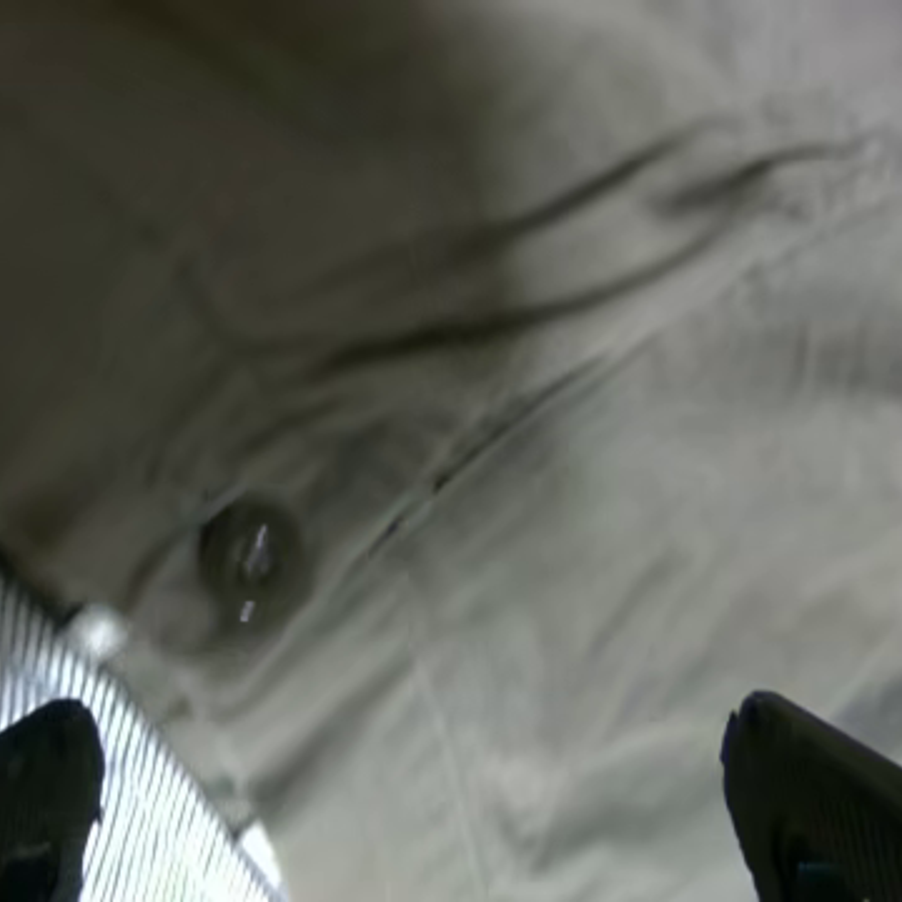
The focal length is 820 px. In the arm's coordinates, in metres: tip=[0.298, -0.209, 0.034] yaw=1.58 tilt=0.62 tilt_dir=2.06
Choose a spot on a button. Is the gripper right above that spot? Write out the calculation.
Button: at (249, 552)
Where the gripper would land: (267, 622)
Offset right in the image ≈ -0.003 m
Offset up in the image ≈ 0.012 m
Image right, in the arm's axes = (cos(yaw), sin(yaw)) = (cos(1.58), sin(1.58)) = (-0.009, 1.000)
Image up, in the arm's axes = (-sin(yaw), cos(yaw)) = (-1.000, -0.009)
Move = offset right × image right + offset up × image up = -0.003 × (-0.009, 1.000) + 0.012 × (-1.000, -0.009) = (-0.012, -0.003) m
Goal = tip + move = (0.298, -0.209) + (-0.012, -0.003) = (0.286, -0.212) m
Distance to move = √((-0.012)² + (-0.003)²) = 0.012 m
Lined up (within 0.02 m)? 0.012 < 0.02, so yes
